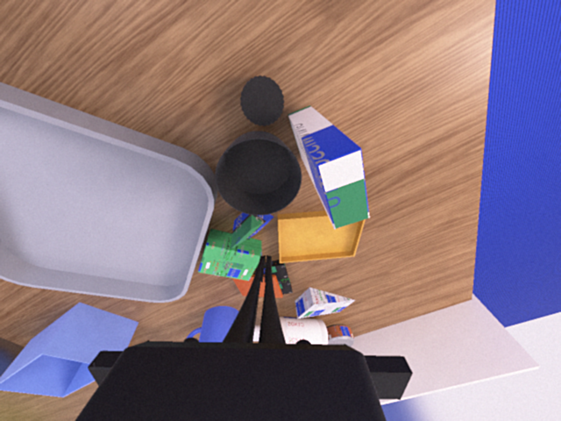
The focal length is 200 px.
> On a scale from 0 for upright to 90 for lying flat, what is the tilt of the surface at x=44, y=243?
90°
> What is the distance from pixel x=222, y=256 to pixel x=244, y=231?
70 mm
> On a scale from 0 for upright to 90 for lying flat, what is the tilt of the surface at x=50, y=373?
0°
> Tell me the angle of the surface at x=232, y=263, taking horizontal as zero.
0°
